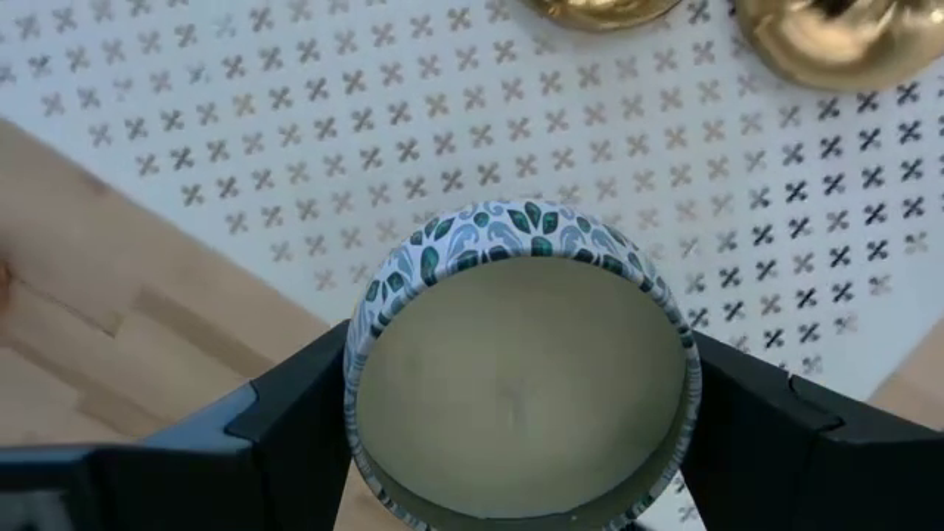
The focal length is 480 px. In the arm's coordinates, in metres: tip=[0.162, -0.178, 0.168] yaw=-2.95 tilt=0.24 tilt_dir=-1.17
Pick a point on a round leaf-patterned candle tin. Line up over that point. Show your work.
Round leaf-patterned candle tin: at (521, 369)
Going straight down, the gripper lands at: (515, 345)
Gap right in the image ≈ 0.000 m
Gap up in the image ≈ 0.003 m
Image right, in the arm's axes = (cos(yaw), sin(yaw)) = (cos(-2.95), sin(-2.95)) = (-0.982, -0.190)
Image up, in the arm's axes = (-sin(yaw), cos(yaw)) = (0.190, -0.982)
Move = gap right × image right + gap up × image up = 0.000 × (-0.982, -0.190) + 0.003 × (0.190, -0.982) = (0.001, -0.003) m
Goal = tip + move = (0.162, -0.178) + (0.001, -0.003) = (0.163, -0.181) m
Length of the move = √(0.001² + (-0.003)²) = 0.003 m
Lined up before moving (within 0.02 m)? 0.003 < 0.02, so yes
